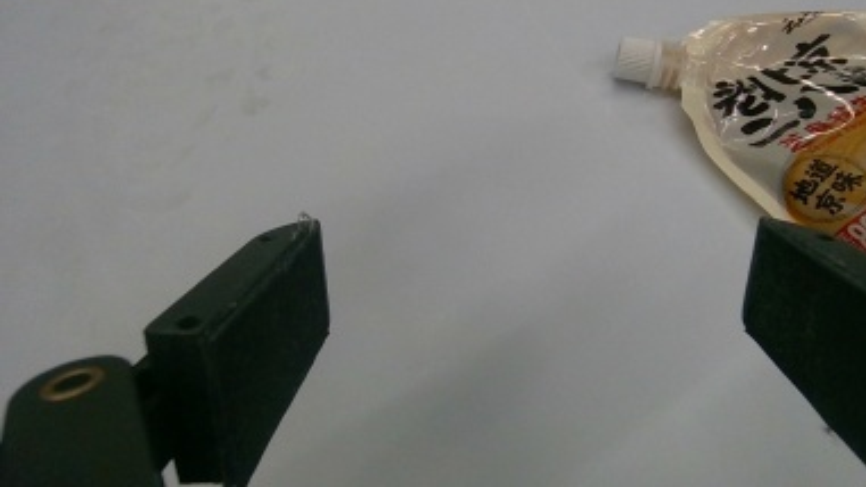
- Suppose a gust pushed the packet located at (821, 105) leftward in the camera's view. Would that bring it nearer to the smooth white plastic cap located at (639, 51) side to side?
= yes
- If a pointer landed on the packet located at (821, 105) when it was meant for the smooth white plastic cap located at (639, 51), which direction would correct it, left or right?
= left
